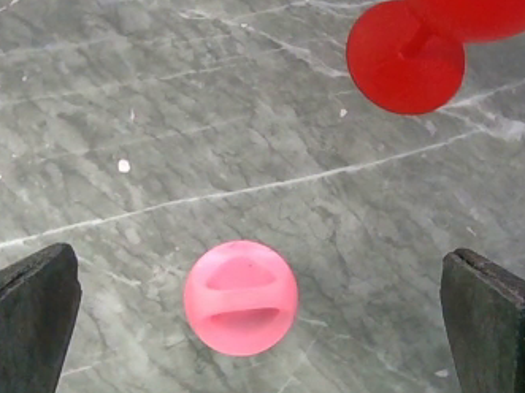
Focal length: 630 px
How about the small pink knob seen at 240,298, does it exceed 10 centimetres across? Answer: No.
